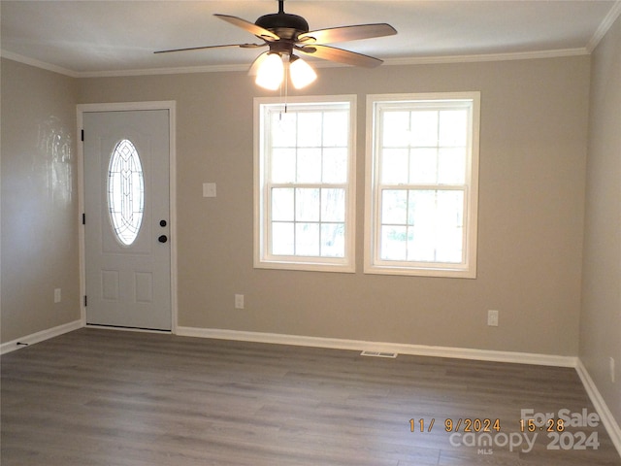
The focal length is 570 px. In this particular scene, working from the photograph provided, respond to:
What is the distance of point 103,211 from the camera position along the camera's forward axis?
535 centimetres

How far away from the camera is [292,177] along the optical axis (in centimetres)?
500

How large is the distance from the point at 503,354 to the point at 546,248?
90 cm

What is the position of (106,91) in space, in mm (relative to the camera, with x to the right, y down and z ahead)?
(-1874, -1295, 5230)

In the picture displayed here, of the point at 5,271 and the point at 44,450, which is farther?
the point at 5,271

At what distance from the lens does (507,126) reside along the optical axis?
4.38m

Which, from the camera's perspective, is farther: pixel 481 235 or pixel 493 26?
pixel 481 235

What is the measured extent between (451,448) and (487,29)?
8.50ft

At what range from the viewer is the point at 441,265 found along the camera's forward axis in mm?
4672

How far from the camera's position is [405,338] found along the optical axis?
4707 millimetres

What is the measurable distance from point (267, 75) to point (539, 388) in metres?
2.73

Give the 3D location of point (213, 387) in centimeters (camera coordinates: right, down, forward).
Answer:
(-65, 104, 385)

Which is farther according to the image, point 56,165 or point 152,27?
point 56,165

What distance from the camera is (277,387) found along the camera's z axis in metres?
3.85

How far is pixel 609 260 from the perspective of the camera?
333cm

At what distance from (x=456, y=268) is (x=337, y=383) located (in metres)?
1.43

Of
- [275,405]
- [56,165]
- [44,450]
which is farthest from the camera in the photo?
[56,165]

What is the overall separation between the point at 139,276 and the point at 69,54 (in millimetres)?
2003

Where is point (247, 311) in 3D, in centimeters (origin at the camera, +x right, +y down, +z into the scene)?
(-55, 69, 505)

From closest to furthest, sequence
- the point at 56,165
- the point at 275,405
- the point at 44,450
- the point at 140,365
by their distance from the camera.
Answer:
the point at 44,450 → the point at 275,405 → the point at 140,365 → the point at 56,165

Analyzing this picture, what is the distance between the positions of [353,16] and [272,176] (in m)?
1.86

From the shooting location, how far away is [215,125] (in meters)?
4.99

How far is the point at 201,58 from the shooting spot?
4.65 m
